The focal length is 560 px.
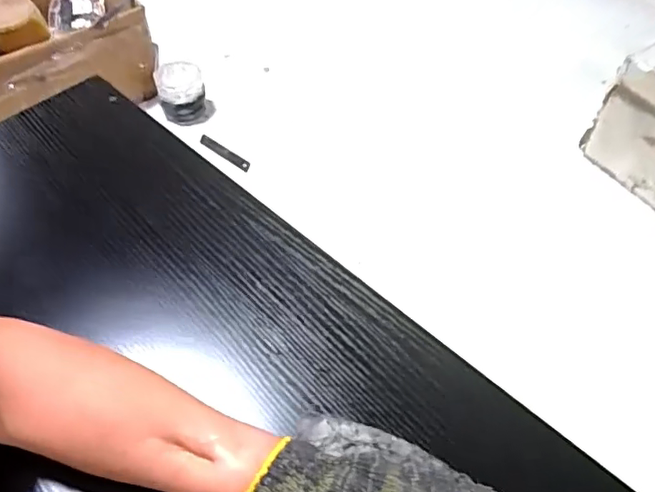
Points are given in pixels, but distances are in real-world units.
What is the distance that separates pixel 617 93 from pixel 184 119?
56.0 centimetres

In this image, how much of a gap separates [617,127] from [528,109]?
0.60 m

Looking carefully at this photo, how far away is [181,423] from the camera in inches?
11.66

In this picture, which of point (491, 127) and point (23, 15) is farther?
point (491, 127)

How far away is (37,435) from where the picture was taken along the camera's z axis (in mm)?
291

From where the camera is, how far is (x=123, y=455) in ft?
0.95

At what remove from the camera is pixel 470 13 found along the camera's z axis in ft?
4.15

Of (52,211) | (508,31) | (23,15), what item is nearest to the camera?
(52,211)

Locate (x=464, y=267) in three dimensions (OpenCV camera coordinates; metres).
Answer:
(0.346, 0.064, 1.477)

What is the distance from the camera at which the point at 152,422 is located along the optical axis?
294mm

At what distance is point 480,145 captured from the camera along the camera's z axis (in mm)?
1468

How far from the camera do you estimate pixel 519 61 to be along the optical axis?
4.386 ft

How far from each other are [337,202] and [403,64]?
1.673 ft

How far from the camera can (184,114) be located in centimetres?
83.4

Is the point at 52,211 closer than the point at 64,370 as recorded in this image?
No

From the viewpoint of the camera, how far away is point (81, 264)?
0.71 m

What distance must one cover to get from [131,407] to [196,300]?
370 millimetres

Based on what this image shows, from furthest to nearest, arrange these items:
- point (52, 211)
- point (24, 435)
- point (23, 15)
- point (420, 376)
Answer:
point (23, 15) → point (52, 211) → point (420, 376) → point (24, 435)

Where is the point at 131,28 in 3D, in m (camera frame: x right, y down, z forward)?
(-0.275, -0.295, 0.809)

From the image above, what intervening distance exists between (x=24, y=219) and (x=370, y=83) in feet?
3.45

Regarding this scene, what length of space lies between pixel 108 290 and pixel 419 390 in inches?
19.56

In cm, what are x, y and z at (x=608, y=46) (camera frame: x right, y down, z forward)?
(49.9, -34.8, 111.2)
